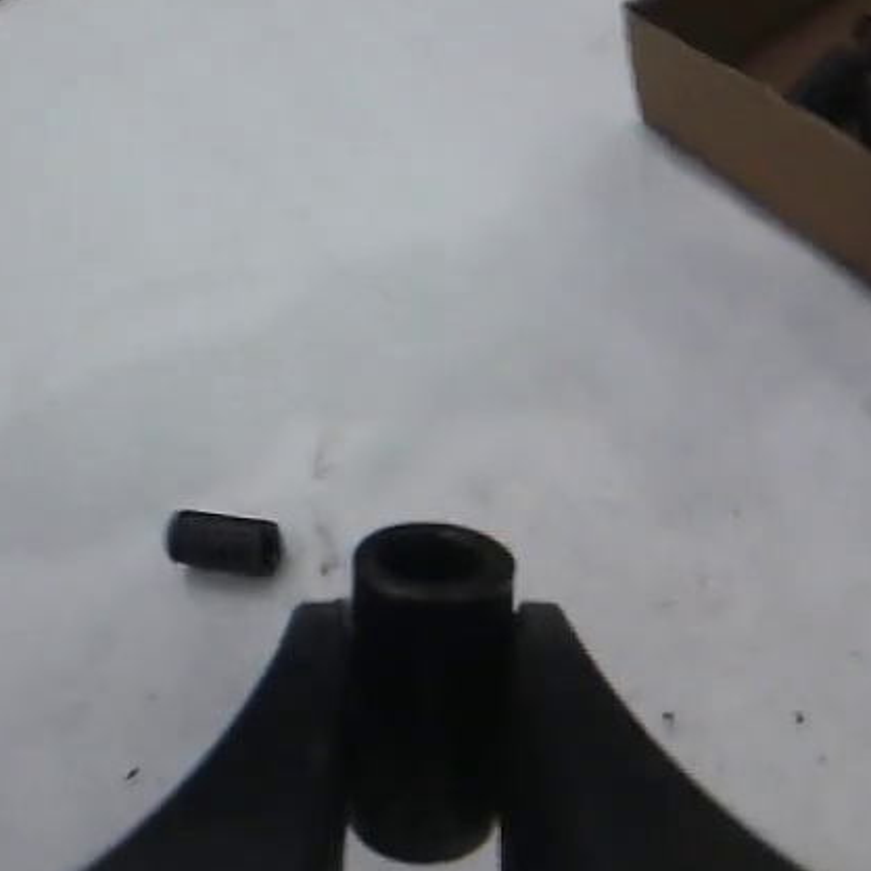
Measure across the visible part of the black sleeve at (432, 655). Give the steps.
Physical size ~ 3.5 cm
Edge pixels: (426, 864), (436, 525)
Size in the image = sqrt((436 - 426)**2 + (864 - 525)**2) = 339 px
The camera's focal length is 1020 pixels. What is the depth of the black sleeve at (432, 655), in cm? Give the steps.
Depth = focal length * physical size / size in the image = 1020 * 3.5 / 339 = 10.5 cm
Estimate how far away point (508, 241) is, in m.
0.406
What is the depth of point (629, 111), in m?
0.437
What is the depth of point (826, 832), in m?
0.251
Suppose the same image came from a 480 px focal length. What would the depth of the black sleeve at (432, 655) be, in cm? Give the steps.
Depth = focal length * physical size / size in the image = 480 * 3.5 / 339 = 5.0 cm
